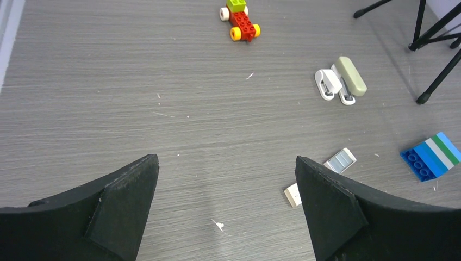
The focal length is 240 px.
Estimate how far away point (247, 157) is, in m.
0.405
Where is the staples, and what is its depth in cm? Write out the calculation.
Pixel: (341, 160)
Edge pixels: (334, 155), (345, 169)
Size in the image = sqrt((345 - 334)^2 + (169 - 155)^2) = 18 px
True size ≈ 3.1 cm
Depth = focal length * true size / size in the image = 240 * 3.1 / 18 = 41.3 cm
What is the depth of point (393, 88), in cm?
55.1
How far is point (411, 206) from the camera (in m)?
0.065
